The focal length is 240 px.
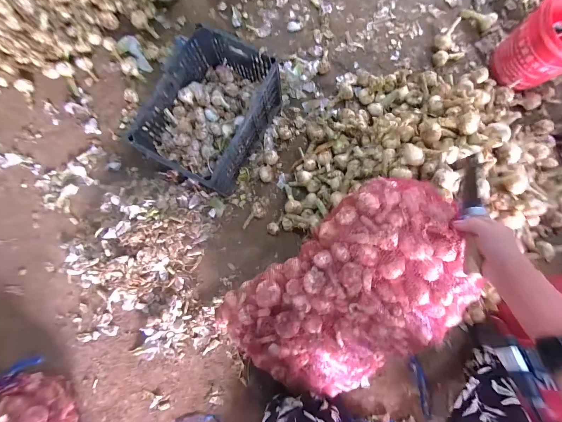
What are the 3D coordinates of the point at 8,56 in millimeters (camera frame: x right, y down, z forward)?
(-942, -535, 848)

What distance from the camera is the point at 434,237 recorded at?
1.592ft

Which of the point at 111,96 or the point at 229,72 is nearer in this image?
the point at 229,72

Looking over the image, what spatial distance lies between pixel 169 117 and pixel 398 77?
30.71 inches

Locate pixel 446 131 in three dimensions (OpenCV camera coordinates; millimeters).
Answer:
(470, -226, 689)

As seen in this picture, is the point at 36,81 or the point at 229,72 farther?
the point at 36,81

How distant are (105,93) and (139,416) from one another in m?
1.117

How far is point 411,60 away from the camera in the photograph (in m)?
0.902

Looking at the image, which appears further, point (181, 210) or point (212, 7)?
point (212, 7)

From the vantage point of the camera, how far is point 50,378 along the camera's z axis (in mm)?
744

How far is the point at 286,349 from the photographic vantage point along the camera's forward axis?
0.632 meters

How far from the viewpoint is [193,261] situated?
2.877 feet

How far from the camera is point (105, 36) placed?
2.959 feet

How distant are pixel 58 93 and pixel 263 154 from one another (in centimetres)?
82.9

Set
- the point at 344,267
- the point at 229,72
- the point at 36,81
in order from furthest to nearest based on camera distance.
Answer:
1. the point at 36,81
2. the point at 229,72
3. the point at 344,267

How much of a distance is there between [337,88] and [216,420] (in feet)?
3.959

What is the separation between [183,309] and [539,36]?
4.556ft

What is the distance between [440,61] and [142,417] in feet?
5.175

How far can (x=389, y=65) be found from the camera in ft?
2.964

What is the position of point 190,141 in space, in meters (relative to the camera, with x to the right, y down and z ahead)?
(-0.288, -0.221, 0.778)

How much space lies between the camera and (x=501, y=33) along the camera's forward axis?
89.0cm

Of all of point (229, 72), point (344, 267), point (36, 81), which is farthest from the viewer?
point (36, 81)

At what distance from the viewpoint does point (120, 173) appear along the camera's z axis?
0.895 m
